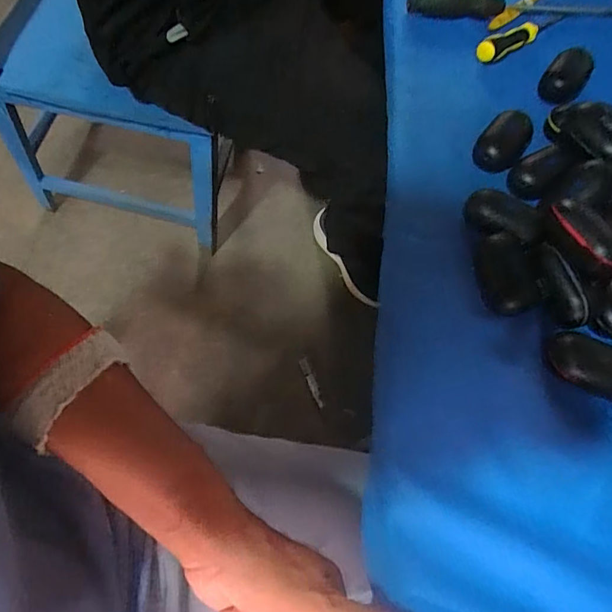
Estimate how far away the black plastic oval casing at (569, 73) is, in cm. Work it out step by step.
Edge pixels: (585, 49), (547, 103)
Actual span parallel to the image plane ≈ 6.8 cm
Span in the image = √((585 − 547)² + (103 − 49)²) = 66 px
Focal length ≈ 480 px
Depth = focal length × actual span / span in the image = 480 × 6.8 / 66 = 49.5 cm
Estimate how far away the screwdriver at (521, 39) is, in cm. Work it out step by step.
Edge pixels: (475, 55), (561, 19)
Actual span parallel to the image plane ≈ 10.1 cm
Span in the image = √((561 − 475)² + (55 − 19)²) = 93 px
Depth = focal length × actual span / span in the image = 480 × 10.1 / 93 = 52.1 cm
